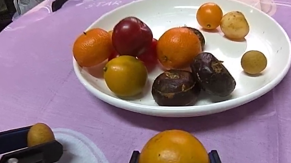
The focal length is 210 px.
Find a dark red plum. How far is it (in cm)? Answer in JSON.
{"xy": [131, 36], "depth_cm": 18.1}
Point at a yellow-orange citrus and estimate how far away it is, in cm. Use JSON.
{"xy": [125, 76], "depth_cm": 17.4}
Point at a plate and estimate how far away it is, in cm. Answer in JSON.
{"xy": [277, 72], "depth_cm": 17.9}
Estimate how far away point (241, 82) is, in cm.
20.3
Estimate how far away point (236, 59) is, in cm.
23.3
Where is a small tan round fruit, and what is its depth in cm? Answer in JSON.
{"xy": [254, 63], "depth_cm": 19.7}
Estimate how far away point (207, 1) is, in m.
0.308
